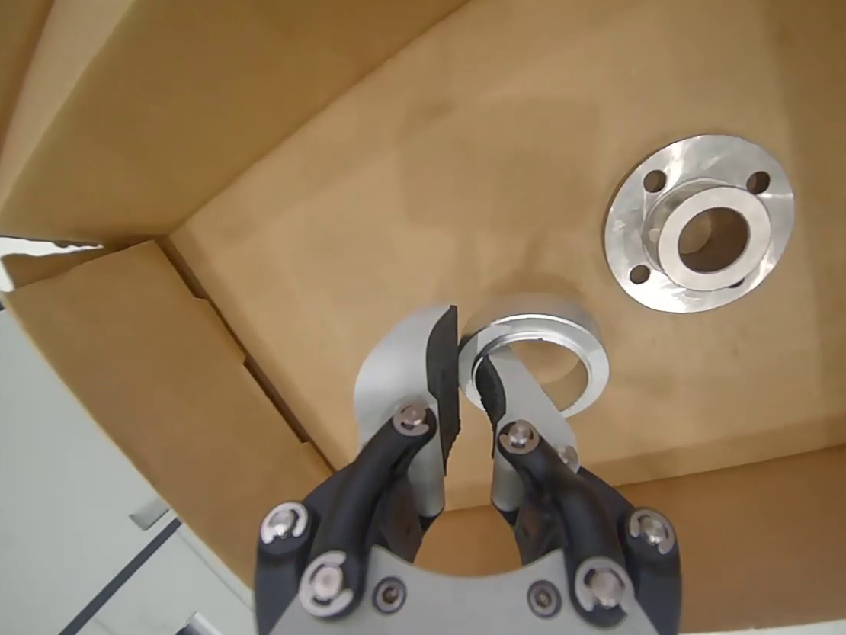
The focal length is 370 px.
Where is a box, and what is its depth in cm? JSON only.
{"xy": [417, 149], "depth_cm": 13.1}
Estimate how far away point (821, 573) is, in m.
0.111
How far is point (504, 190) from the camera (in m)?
0.130
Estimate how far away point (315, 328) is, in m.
0.178
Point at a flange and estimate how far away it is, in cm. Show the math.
Pixel: (639, 222)
Opposite edges: (664, 146), (734, 301)
Span in pixels = √((734 − 664)² + (301 − 146)²) = 170 px
Physical span ≈ 5.6 cm
Distance = focal length × physical span / span in pixels = 370 × 5.6 / 170 = 12.2 cm
